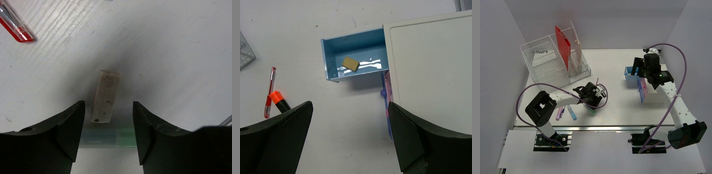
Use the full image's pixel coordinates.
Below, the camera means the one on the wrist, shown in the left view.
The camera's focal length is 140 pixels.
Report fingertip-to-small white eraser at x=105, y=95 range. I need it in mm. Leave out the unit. 14
